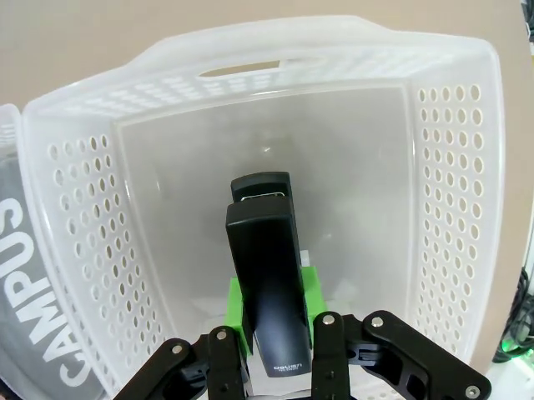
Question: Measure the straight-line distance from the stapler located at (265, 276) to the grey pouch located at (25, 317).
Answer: I'd say 17.4cm.

